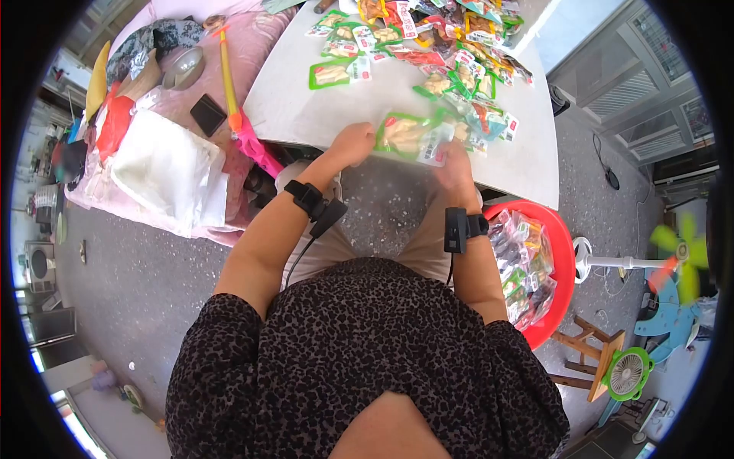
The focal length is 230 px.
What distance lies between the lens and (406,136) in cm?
39.3

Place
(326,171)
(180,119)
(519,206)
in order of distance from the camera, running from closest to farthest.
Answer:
(326,171) → (180,119) → (519,206)

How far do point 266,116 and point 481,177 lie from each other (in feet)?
1.592

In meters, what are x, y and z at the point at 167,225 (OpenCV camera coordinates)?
(-0.480, -0.009, 0.407)

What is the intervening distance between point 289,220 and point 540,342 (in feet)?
3.826

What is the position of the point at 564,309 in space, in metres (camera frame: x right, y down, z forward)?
(0.883, 0.356, 0.728)

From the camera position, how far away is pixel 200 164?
0.404 m

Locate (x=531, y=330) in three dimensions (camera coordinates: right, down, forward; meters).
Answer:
(0.714, 0.437, 0.766)

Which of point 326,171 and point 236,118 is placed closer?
point 326,171

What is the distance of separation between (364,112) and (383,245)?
1.825ft

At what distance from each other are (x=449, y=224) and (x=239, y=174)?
55.3cm

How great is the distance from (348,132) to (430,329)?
316 millimetres

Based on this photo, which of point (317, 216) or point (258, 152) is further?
point (258, 152)

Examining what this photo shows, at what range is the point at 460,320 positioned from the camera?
0.221 meters

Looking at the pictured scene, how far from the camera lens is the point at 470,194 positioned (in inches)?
14.13

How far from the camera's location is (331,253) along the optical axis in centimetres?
47.7

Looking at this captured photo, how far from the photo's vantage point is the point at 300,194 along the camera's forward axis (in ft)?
1.049

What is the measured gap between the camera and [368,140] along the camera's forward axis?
37.6cm

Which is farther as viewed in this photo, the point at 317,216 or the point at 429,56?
the point at 429,56

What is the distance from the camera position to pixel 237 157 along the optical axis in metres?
0.539

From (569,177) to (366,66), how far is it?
126.6cm

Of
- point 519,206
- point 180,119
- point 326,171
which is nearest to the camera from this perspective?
point 326,171

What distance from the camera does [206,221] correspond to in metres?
0.472
